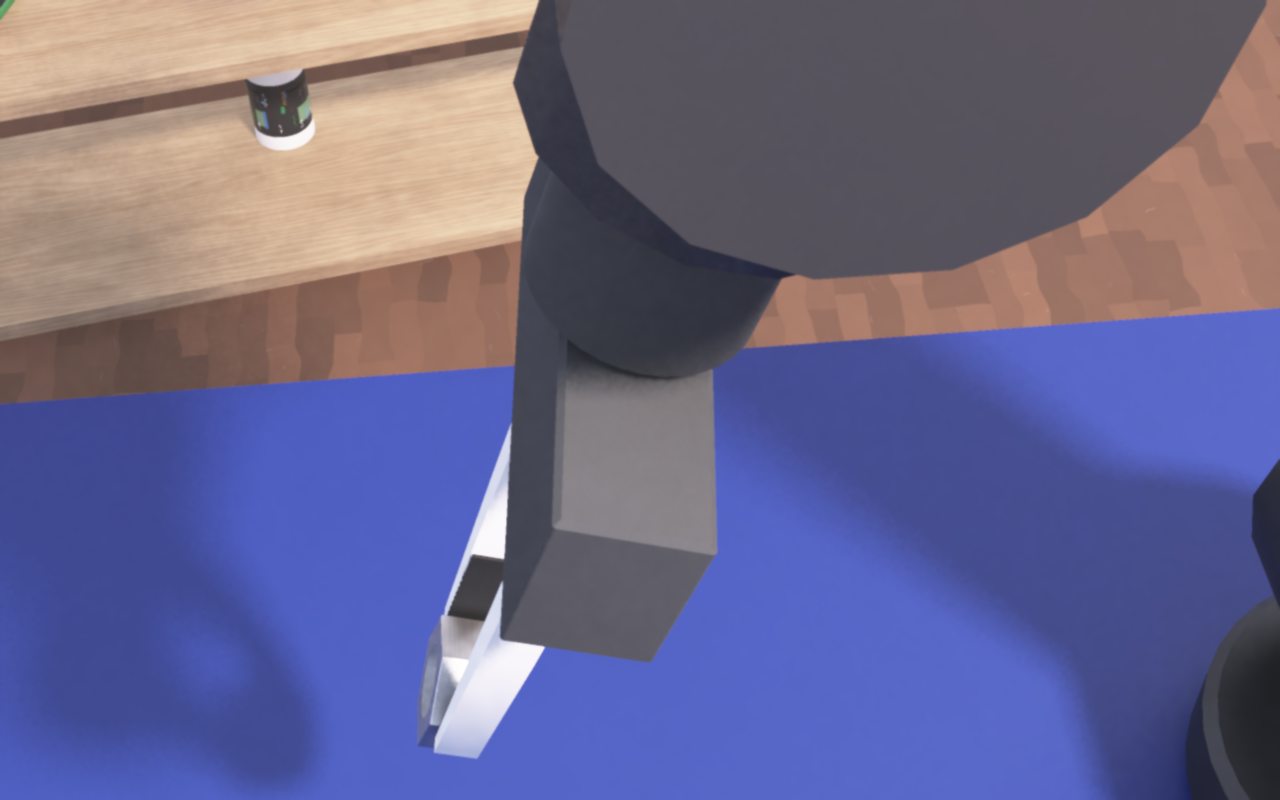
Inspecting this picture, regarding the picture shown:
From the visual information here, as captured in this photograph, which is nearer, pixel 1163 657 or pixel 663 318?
pixel 663 318

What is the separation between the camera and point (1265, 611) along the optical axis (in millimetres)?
644

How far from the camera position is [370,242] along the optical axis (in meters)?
1.684

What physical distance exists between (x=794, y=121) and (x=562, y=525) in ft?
0.351

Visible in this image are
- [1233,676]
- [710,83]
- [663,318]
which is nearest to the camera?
[710,83]

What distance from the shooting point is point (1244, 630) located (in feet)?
2.096

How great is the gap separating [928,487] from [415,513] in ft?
0.634

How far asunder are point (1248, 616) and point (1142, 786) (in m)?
0.067

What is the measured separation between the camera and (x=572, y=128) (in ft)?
1.093

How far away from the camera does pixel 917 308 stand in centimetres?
164.8

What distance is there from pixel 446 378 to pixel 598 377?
0.386 metres

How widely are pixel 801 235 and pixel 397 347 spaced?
52.75 inches

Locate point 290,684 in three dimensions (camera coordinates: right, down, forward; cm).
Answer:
(-12.2, 9.9, 66.9)

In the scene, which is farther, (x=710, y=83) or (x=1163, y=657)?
(x=1163, y=657)

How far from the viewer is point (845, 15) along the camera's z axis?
0.271 m

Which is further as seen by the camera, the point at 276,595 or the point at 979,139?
the point at 276,595

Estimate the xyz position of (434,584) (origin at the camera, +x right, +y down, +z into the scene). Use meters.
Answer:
(-0.075, 0.067, 0.697)

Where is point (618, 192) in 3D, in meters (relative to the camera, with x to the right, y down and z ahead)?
(-0.004, -0.036, 0.332)

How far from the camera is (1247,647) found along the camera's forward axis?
2.081 feet

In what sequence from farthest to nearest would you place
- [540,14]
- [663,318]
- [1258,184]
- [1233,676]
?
[1258,184], [1233,676], [663,318], [540,14]

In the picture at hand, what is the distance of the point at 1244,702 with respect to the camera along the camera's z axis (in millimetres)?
620

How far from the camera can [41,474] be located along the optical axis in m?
0.733

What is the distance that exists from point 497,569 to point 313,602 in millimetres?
191
